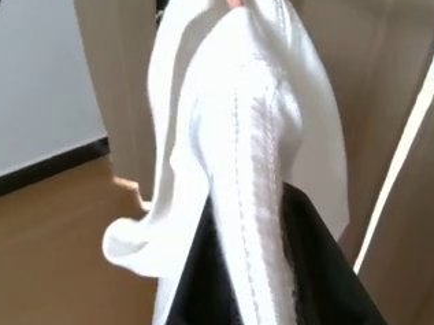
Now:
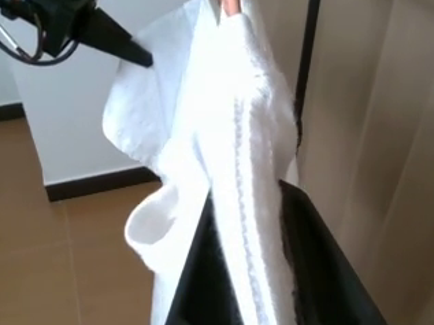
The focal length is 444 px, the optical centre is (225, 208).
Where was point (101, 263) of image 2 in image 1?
out of view
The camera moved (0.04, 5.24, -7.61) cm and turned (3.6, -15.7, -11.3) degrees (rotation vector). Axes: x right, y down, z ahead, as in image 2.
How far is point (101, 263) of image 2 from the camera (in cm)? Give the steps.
Same point in image 1: out of view, so can't triangulate
Depth by eye ≈ 175.4 cm
